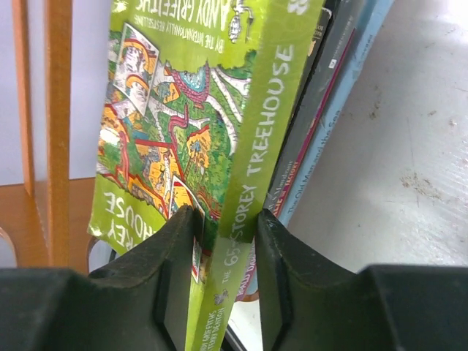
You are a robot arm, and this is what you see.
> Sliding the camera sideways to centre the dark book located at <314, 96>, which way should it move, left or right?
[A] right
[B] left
[A]
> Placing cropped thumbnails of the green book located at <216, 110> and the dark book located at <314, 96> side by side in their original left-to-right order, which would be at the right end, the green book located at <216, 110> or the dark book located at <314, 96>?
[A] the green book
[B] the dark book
[B]
